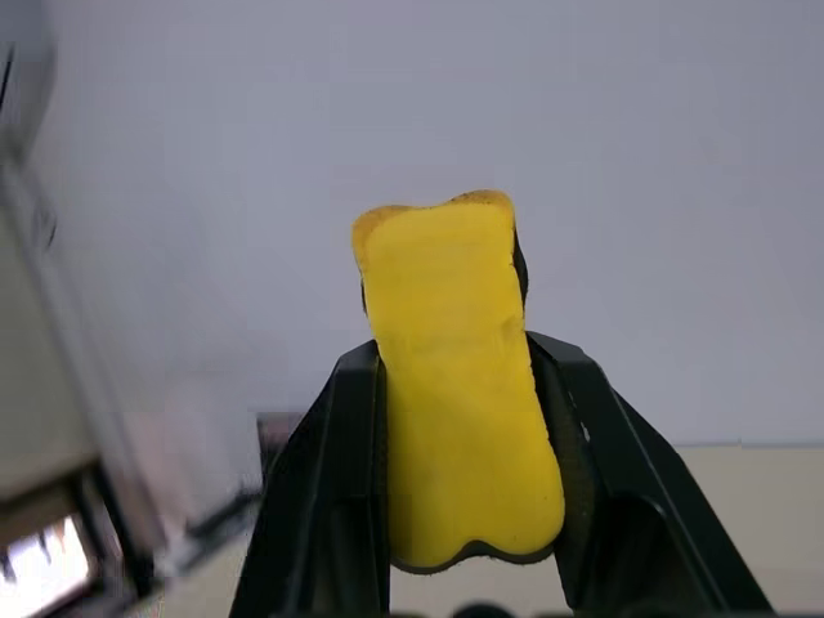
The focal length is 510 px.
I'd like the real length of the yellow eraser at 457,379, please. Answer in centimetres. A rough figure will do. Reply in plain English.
Around 5 cm, longest side.
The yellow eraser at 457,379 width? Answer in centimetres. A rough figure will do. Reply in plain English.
Best guess: 2 cm.
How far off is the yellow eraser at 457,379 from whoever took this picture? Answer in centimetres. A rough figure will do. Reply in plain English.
Looks like 8 cm.
